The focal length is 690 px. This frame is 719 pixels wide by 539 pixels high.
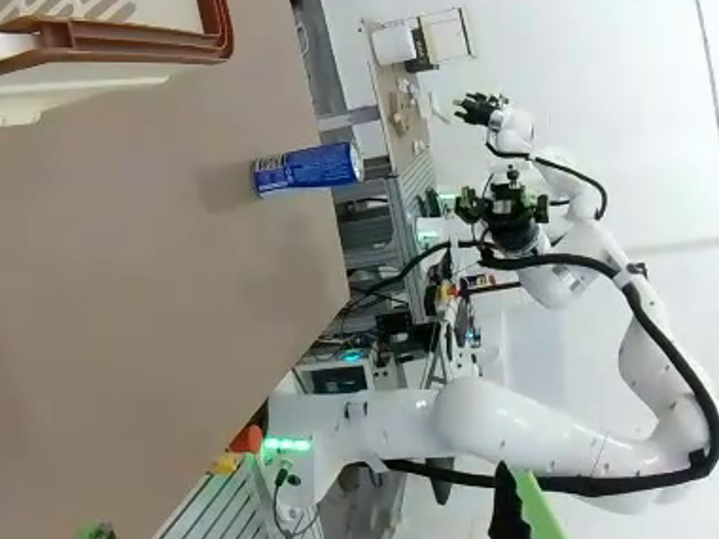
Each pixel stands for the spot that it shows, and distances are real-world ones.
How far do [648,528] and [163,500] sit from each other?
4.000 metres

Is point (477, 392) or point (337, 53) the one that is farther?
point (337, 53)

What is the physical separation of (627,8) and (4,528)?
4.617m

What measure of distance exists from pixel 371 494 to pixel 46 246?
4166 millimetres

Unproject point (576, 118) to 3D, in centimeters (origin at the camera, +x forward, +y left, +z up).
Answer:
(438.6, -146.0, 101.3)

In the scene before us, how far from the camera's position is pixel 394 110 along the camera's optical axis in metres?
2.753

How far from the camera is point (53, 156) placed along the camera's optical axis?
477 millimetres

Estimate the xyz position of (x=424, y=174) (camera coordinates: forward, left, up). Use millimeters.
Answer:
(3282, -319, 454)

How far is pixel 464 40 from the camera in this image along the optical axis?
9.498ft

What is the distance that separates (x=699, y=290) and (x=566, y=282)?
3839mm

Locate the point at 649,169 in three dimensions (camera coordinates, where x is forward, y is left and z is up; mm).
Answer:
(4341, -1968, 688)

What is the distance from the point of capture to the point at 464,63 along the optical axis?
4.480 metres

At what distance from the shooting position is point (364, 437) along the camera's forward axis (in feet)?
3.342

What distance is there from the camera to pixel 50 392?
0.440 meters

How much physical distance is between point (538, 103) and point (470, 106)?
1.819 meters

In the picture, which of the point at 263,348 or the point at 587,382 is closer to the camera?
the point at 263,348

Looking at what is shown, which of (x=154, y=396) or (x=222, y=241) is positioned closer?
(x=154, y=396)

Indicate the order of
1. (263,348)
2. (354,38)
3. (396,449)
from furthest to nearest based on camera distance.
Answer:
(354,38) > (396,449) > (263,348)

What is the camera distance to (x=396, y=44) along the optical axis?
8.448ft

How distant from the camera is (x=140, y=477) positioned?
52.8cm

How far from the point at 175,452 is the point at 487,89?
427.5 cm

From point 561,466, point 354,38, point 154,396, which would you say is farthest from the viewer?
point 354,38

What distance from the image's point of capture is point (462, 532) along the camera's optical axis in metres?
4.257
